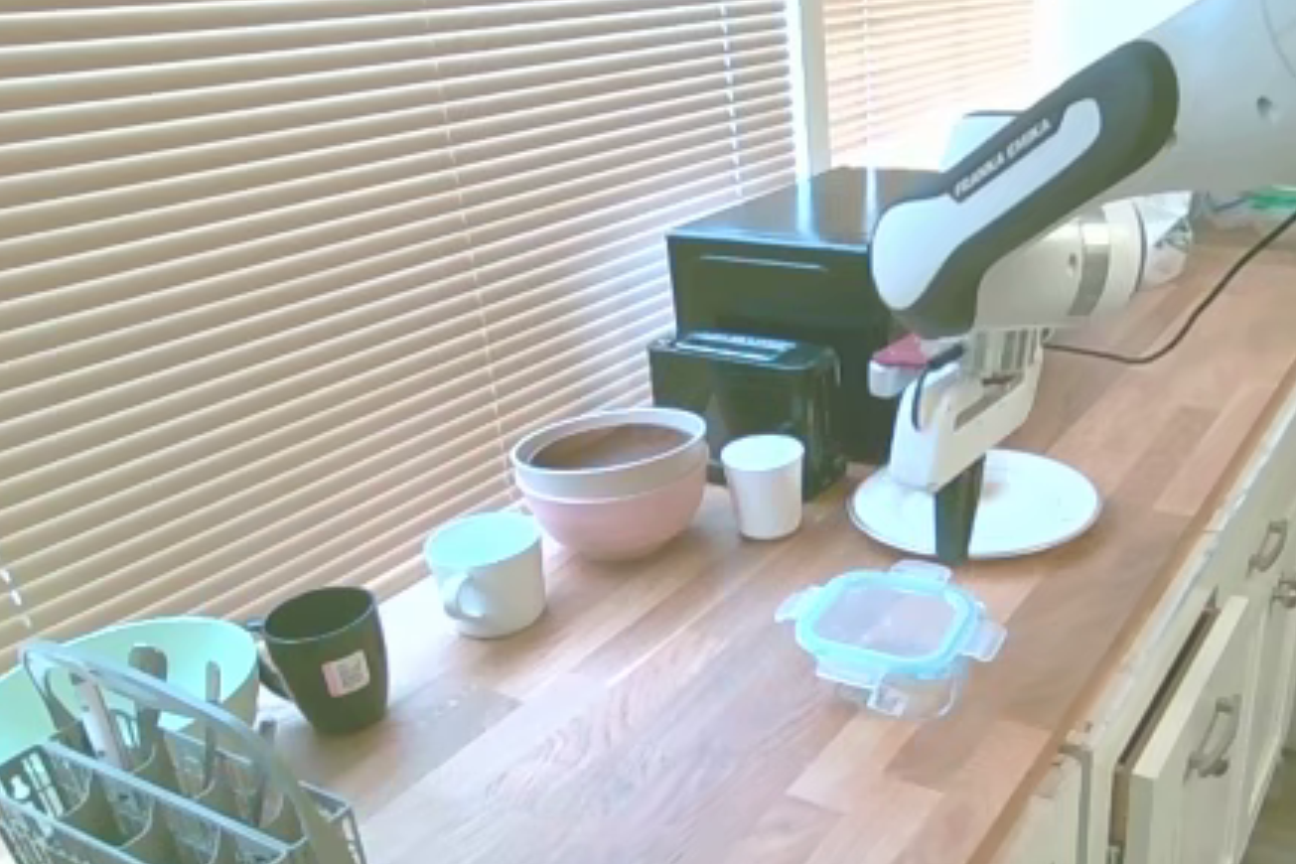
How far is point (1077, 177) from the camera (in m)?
0.588
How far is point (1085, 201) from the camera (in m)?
0.600
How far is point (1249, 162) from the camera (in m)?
0.554
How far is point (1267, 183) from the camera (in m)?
0.575
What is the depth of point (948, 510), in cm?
92.8
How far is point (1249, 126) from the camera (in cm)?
53.9
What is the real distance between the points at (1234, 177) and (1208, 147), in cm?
2.5
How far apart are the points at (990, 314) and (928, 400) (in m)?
0.111
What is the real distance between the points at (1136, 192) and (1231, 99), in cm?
6.6
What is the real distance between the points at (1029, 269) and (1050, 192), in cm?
10.6
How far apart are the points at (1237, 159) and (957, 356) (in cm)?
30.7
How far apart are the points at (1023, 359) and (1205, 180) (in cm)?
28.7
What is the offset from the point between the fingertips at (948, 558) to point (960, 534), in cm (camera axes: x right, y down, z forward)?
0.7, -2.0, -2.7
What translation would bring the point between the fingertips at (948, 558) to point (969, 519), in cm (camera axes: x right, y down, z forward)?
1.5, -3.2, -1.9
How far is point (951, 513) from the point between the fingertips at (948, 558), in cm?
5.0
